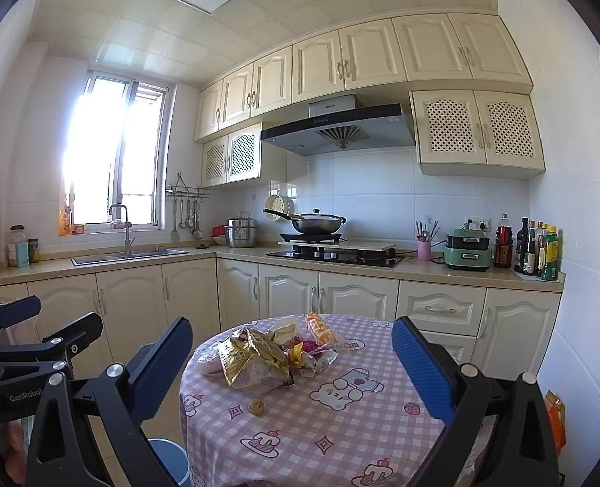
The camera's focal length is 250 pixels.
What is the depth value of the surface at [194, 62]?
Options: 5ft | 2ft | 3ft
5ft
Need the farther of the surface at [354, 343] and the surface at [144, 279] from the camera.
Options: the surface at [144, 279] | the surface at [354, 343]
the surface at [144, 279]
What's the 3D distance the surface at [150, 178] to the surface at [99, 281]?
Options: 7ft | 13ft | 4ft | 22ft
4ft
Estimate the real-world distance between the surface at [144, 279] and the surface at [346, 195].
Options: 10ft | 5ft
5ft
